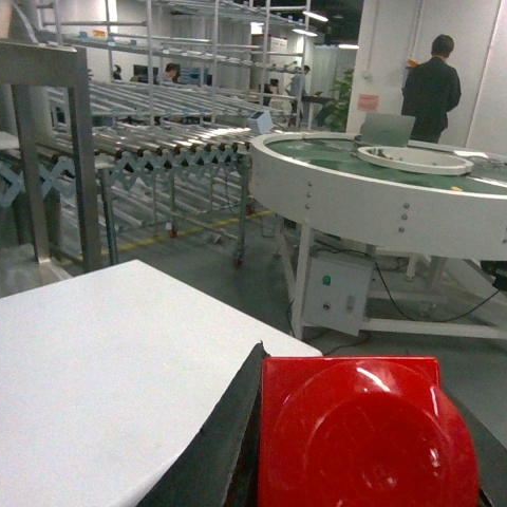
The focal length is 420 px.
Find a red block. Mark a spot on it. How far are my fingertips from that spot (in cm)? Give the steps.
Where the fingertips would meet: pixel (331, 359), depth ≈ 10.1 cm
Red block: pixel (368, 436), depth ≈ 6.2 cm
Ahead = object depth - fingertip depth = 6.2 - 10.1 = -3.9 cm
Right of the fingertips ≈ 0.2 cm
Down from the fingertips ≈ 0.2 cm
Distance = √(ahead² + right² + down²) = √((-3.9)² + 0.2² + 0.2²) = 3.9 cm
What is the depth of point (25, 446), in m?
0.445
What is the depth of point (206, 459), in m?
0.065
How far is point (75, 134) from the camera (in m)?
1.057
